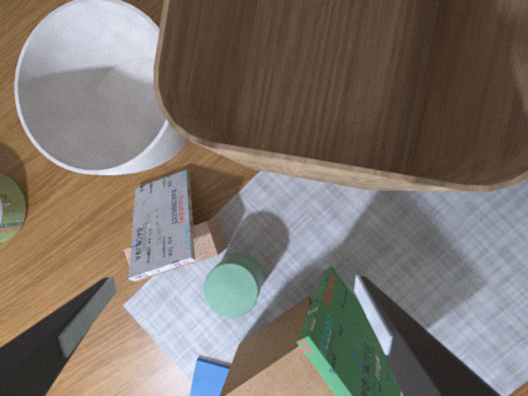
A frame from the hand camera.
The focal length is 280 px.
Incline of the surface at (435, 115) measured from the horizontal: 90 degrees
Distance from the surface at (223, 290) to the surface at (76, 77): 26.7 centimeters
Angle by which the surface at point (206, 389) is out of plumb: 90 degrees
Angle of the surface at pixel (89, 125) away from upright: 17 degrees
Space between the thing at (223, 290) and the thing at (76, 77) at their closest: 11.3 centimeters
